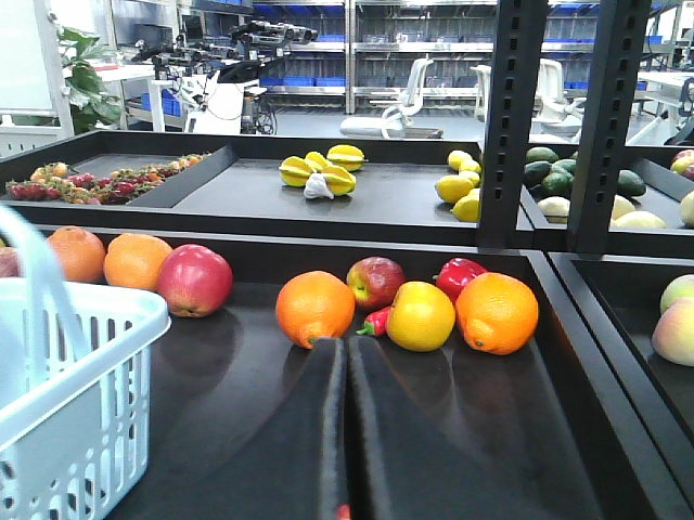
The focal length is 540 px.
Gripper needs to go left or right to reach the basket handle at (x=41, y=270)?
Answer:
left
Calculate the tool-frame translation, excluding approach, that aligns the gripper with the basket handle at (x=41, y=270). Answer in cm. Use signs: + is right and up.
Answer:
(-19.8, -7.3)
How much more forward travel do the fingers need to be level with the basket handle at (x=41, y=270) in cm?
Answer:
22.2
